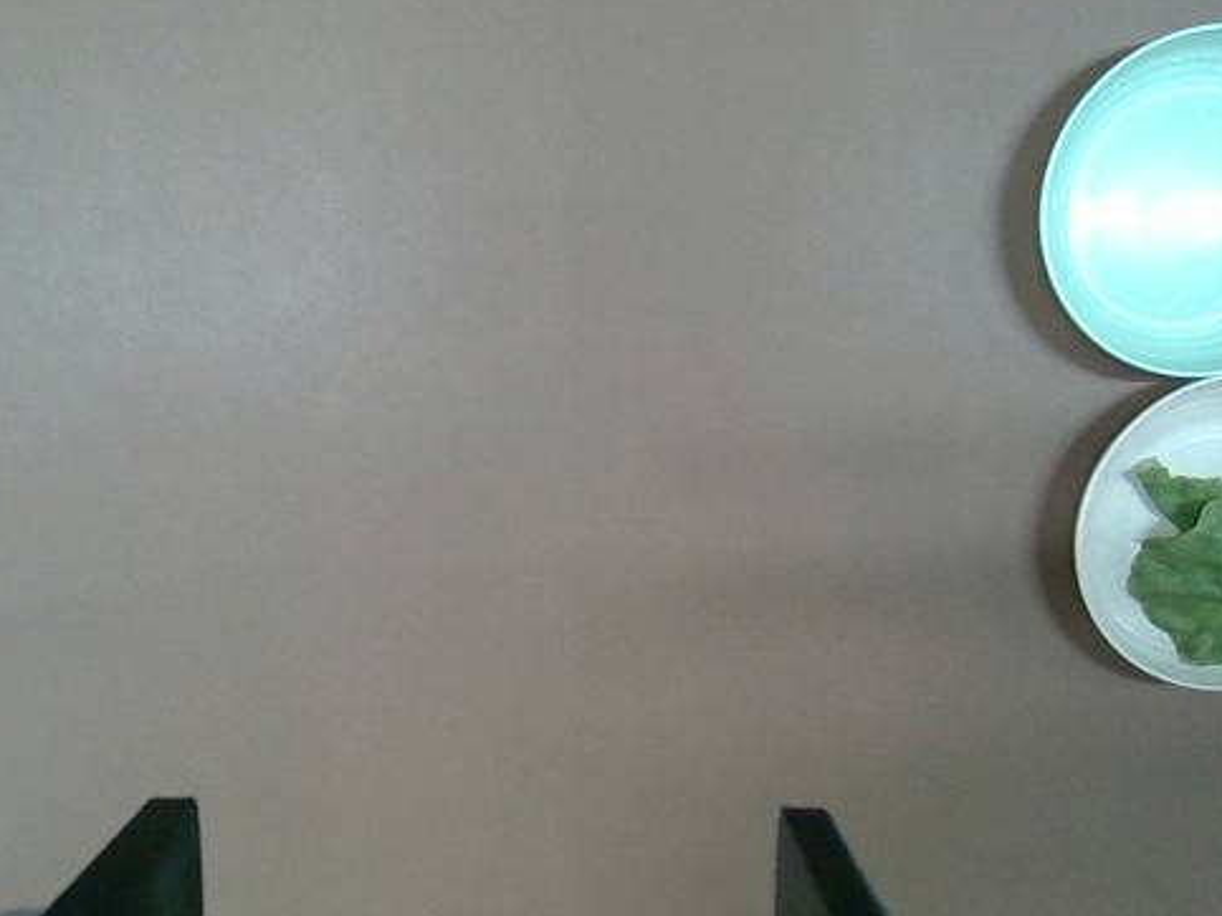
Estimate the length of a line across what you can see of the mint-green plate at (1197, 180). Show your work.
Physical size ≈ 19.8 cm
Opposite edges: (1196, 29), (1196, 375)
Size in pixels = 375 - 29 = 346 px
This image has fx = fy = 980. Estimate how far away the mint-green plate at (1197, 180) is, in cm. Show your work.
Distance from the camera = focal length * physical size / size in pixels = 980 * 19.8 / 346 = 56.1 cm
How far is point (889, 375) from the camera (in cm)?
60.5
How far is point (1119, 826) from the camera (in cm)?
65.1
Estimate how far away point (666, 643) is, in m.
0.633
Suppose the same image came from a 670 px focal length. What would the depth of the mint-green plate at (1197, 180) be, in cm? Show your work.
Distance from the camera = focal length * physical size / size in pixels = 670 * 19.8 / 346 = 38.3 cm
